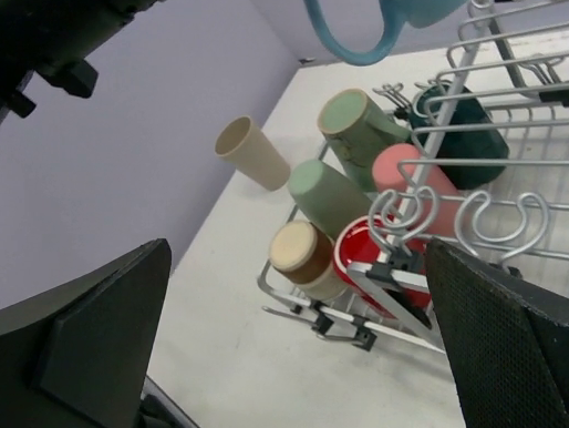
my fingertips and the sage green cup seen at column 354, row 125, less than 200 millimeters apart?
no
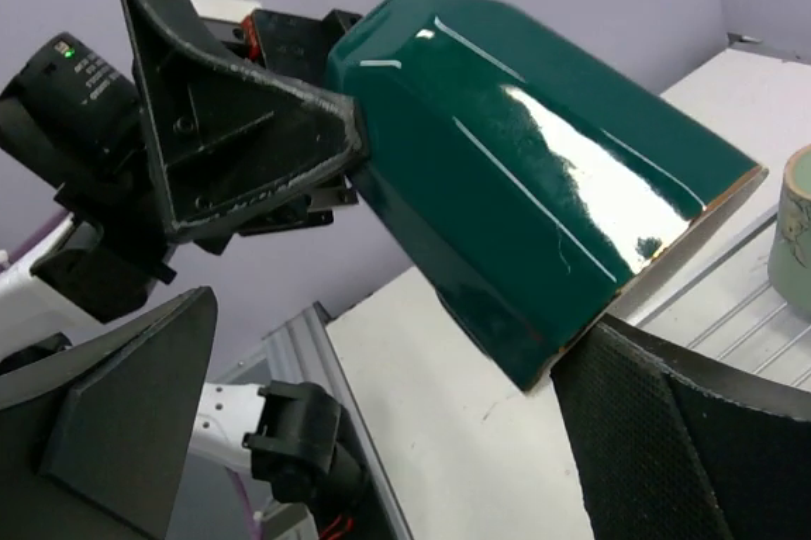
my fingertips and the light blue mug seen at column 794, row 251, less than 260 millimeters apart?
no
